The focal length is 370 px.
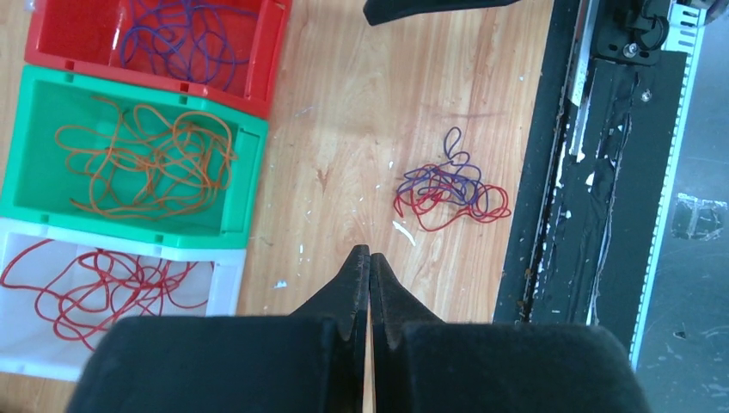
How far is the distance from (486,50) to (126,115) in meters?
0.365

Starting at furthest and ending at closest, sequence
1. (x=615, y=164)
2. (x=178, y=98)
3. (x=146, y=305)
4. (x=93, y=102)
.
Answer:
(x=615, y=164)
(x=146, y=305)
(x=93, y=102)
(x=178, y=98)

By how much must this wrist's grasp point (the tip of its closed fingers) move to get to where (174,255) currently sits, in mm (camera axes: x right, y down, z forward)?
(-156, 17, 146)

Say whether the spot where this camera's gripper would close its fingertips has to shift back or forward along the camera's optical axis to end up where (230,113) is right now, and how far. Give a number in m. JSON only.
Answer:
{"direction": "forward", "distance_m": 0.162}

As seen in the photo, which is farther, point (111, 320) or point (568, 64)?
point (568, 64)

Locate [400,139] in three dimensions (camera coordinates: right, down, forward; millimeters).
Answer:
(30, -72, 382)

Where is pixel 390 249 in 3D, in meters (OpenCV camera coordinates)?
(0.020, 0.040, 0.385)

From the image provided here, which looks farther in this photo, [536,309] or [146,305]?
[536,309]

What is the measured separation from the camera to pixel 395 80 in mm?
380

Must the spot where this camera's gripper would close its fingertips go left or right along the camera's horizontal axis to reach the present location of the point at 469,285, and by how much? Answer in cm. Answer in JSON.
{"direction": "right", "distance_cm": 10.5}

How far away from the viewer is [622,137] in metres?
0.393

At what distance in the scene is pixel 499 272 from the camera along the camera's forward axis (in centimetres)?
39.2

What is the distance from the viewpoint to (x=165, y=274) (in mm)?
363

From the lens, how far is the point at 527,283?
40.3 centimetres

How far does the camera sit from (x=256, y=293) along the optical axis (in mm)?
379

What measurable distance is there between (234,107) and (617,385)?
331mm

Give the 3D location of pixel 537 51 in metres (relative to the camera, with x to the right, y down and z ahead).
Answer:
(0.175, -0.167, 0.387)

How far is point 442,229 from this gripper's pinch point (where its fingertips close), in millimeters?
250

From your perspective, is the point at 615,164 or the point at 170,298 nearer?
the point at 170,298

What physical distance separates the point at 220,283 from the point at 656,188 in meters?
0.456

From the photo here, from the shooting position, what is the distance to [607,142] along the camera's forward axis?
0.394 m

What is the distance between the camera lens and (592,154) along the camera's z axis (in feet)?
1.292

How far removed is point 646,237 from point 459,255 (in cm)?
20.6

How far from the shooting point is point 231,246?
1.091 ft

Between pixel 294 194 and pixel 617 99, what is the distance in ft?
1.171

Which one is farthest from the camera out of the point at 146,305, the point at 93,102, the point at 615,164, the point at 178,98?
the point at 615,164

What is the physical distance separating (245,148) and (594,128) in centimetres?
35.8
